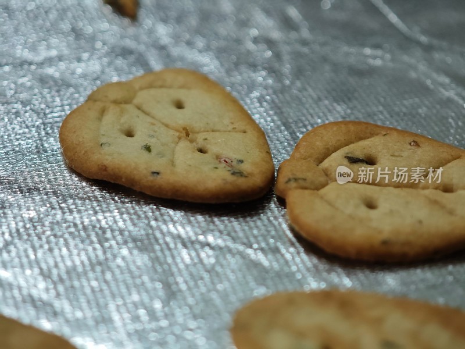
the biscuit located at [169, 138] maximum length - 0.05 m
